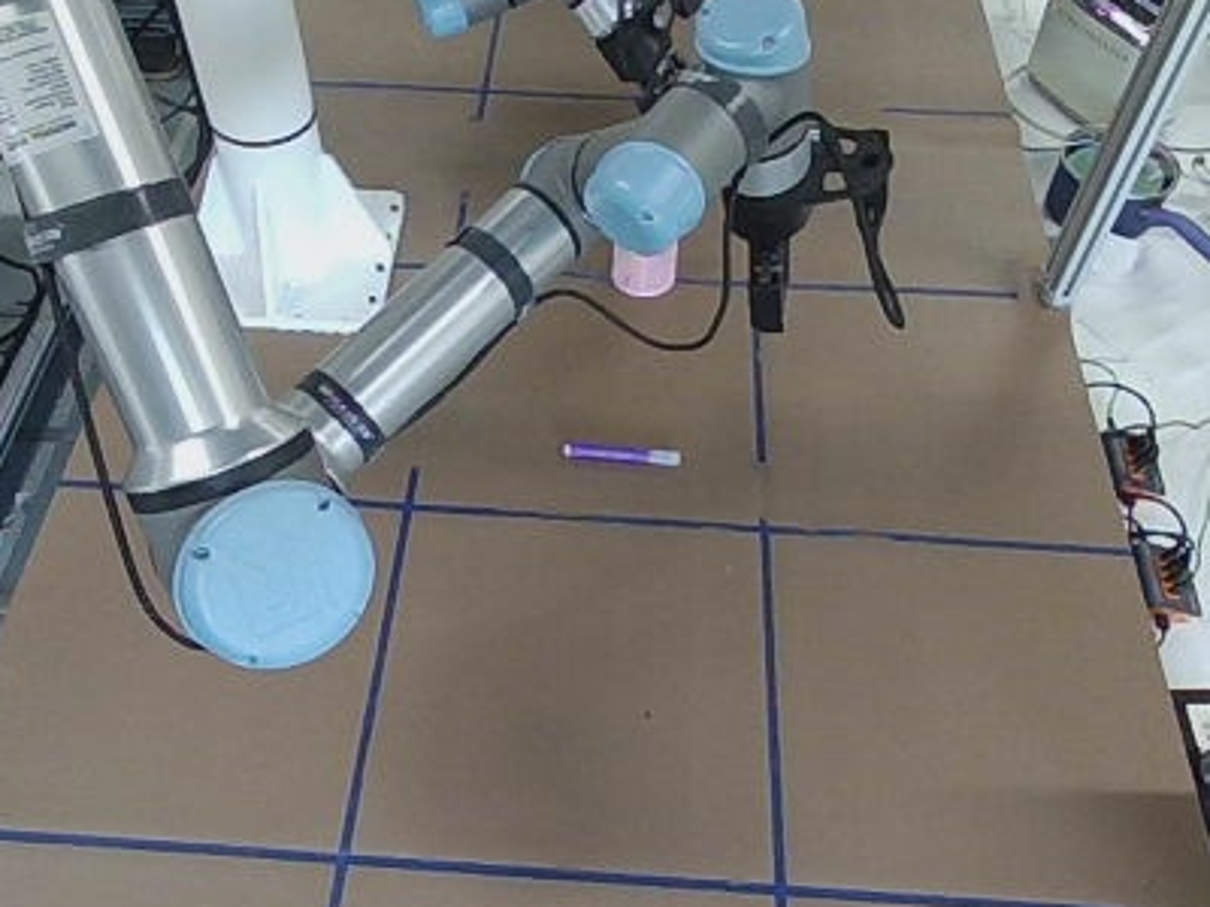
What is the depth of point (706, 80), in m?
0.77
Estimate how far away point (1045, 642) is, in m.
1.16
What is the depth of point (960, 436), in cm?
131.5
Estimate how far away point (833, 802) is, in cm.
105.7
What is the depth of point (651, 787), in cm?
106.3
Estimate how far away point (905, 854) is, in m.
1.03
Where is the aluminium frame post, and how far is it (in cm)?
(1175, 65), 115.3 cm
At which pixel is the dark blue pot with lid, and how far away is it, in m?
(1144, 210), 1.628 m
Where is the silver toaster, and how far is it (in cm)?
(1099, 16), 174.0 cm
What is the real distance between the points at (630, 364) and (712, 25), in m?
0.64
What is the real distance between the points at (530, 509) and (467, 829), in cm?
37.7
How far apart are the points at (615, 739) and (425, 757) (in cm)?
18.6
